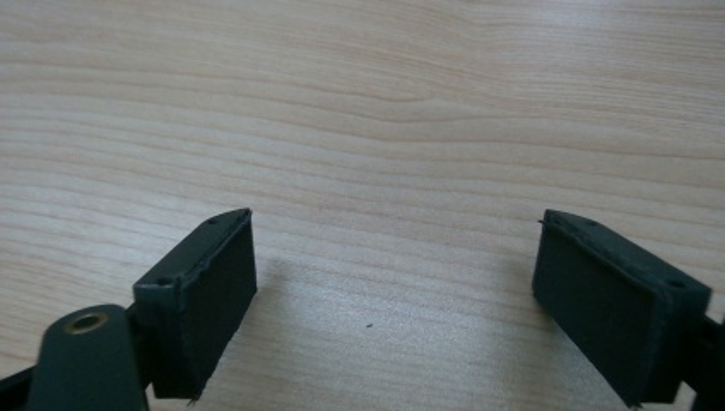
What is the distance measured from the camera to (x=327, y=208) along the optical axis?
0.409 feet

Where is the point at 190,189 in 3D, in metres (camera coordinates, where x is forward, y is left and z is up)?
(0.126, 0.058, 0.006)

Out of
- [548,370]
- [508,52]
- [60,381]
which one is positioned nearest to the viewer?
[60,381]

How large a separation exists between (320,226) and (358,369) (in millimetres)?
45

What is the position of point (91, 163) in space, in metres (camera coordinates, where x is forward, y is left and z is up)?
(0.130, 0.095, 0.015)

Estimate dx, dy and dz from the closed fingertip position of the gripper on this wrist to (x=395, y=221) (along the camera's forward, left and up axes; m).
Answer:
(0.010, -0.002, 0.003)

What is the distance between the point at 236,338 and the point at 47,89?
0.414ft

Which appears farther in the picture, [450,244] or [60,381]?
[450,244]

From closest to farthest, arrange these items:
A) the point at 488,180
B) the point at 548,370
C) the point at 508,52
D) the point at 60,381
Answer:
the point at 60,381, the point at 548,370, the point at 488,180, the point at 508,52

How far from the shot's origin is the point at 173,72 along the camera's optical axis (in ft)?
0.482

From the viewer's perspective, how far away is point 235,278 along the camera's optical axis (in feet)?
0.269

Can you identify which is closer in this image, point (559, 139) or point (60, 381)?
point (60, 381)

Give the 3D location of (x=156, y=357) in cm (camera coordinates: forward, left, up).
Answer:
(6.4, 3.6, -2.6)

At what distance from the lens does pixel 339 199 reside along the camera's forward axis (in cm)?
12.6

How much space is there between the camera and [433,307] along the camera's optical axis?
4.42 inches

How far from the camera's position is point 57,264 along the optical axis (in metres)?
0.117

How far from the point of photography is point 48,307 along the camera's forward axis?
11.3 centimetres

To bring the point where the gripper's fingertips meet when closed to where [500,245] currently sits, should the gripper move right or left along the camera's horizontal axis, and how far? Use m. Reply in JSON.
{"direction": "right", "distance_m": 0.035}

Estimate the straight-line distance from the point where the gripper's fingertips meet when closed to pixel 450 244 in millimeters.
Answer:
21

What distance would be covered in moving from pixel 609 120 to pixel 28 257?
20.3 cm

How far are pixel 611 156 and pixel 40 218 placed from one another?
7.68 inches

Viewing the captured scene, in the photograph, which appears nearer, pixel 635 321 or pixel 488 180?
pixel 635 321

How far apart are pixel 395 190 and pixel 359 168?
0.015 m

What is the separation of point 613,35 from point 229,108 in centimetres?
15.7

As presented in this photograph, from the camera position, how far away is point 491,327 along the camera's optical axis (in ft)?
0.359

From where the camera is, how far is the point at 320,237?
12.1 centimetres

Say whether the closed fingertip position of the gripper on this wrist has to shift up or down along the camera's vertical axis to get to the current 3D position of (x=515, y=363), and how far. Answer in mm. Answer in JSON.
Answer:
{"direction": "down", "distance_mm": 37}
